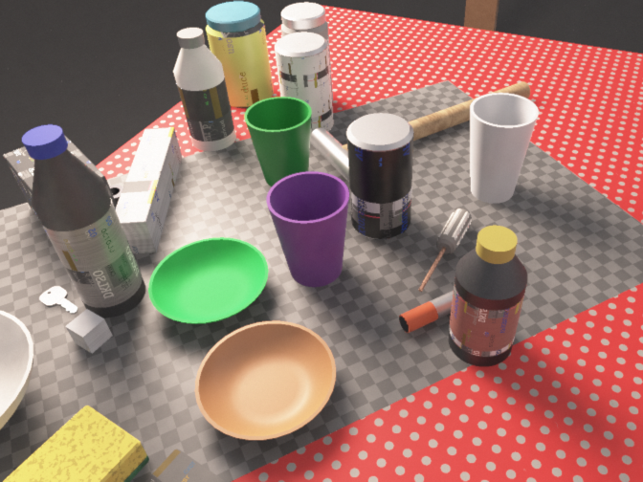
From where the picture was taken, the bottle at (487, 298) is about 18 in away.
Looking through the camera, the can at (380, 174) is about 23 in away.
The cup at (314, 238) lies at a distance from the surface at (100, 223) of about 7 in.
